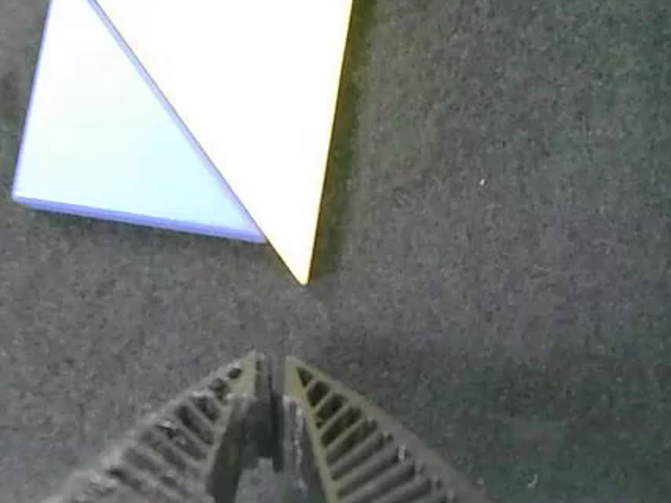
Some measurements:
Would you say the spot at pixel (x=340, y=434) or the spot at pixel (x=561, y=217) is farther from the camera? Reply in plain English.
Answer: The spot at pixel (x=561, y=217) is more distant.
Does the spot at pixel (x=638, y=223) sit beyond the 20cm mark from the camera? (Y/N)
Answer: N
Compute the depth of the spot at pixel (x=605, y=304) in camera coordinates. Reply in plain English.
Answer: I'd say 13.0cm.
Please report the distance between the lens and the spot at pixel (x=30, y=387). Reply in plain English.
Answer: I'd estimate 13.3cm.
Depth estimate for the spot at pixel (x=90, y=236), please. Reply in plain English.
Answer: I'd say 13.6cm.
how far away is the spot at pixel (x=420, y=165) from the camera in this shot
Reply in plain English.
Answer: The spot at pixel (x=420, y=165) sits about 13.5cm away.
